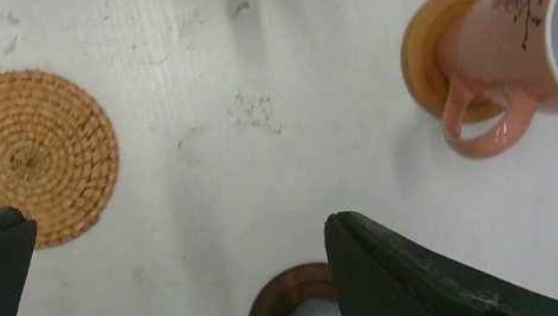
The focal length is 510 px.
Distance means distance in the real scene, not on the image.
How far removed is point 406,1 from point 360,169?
11.2 cm

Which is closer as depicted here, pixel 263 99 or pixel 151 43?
pixel 151 43

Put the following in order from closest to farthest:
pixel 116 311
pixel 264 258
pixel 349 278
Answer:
pixel 349 278, pixel 116 311, pixel 264 258

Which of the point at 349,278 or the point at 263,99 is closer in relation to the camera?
the point at 349,278

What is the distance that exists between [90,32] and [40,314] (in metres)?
0.176

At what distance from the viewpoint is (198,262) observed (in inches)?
12.75

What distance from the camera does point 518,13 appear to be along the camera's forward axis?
0.268 meters

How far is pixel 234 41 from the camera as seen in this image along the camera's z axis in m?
0.317

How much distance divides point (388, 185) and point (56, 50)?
0.754ft

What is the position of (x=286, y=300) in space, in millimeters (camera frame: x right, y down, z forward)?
(3, 92, 339)

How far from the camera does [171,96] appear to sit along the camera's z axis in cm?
30.9

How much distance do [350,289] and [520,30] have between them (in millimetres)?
186

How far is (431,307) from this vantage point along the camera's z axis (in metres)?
0.094

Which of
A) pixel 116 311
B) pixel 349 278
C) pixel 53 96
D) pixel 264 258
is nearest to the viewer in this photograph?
pixel 349 278

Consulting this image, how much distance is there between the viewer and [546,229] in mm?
395

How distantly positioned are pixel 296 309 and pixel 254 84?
0.481ft

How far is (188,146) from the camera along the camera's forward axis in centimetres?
31.5

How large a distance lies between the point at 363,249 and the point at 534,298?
41 millimetres

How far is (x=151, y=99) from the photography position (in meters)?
0.306

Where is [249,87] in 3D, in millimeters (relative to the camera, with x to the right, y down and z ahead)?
(-19, -44, 323)

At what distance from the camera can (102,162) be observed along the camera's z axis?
0.297 metres

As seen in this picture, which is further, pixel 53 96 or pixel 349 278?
pixel 53 96

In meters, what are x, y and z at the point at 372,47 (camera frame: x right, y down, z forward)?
(0.058, -0.071, 0.344)
